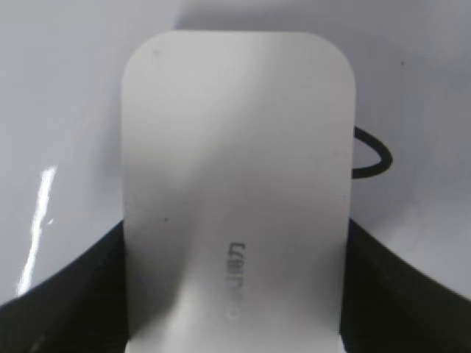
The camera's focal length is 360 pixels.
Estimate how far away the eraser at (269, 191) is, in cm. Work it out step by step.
Real size ≈ 5.8 cm
Opposite edges: (124, 191), (349, 191)
Size in pixels = 349 - 124 = 225 px
Distance from the camera = focal length × real size / size in pixels = 360 × 5.8 / 225 = 9.3 cm
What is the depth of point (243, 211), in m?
0.091
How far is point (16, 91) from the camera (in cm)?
15.6
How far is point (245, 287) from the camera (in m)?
0.093
